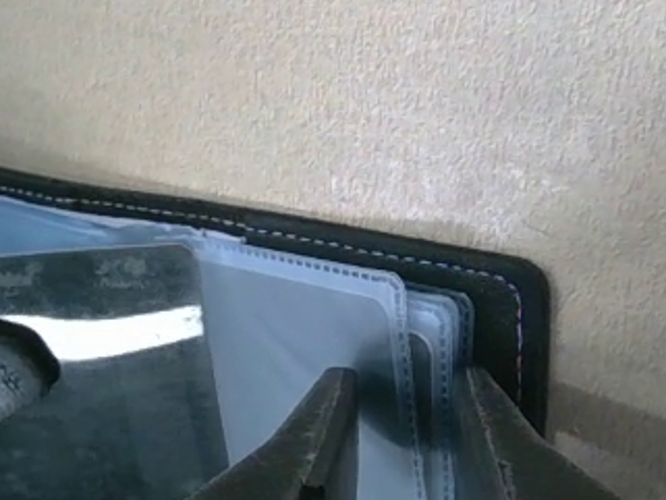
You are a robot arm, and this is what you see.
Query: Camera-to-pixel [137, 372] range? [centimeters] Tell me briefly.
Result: Estimated at 19 centimeters.
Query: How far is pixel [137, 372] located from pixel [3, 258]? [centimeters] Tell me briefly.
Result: Close to 3 centimeters.
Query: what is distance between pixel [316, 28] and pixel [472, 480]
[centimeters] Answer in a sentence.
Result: It's about 8 centimeters.
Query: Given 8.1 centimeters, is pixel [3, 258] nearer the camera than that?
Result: no
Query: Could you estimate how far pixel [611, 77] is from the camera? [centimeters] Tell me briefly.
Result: Estimated at 12 centimeters.
